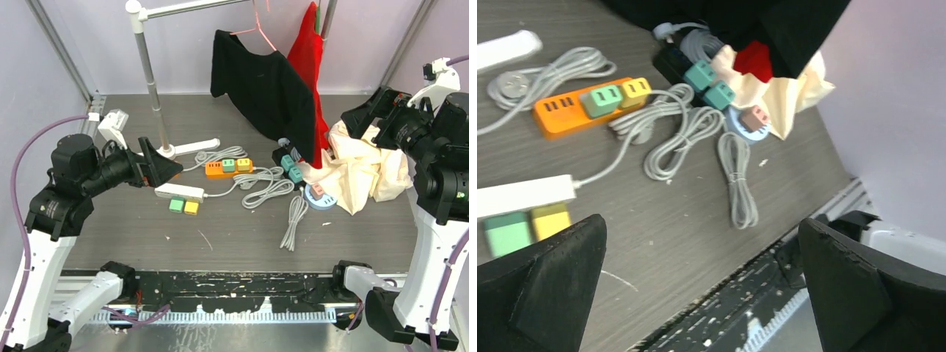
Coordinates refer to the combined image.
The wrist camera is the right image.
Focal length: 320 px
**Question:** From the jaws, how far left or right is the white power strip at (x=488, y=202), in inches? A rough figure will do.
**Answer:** 9 inches to the left

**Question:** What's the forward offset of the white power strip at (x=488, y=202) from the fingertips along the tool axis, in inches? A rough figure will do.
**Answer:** ~5 inches

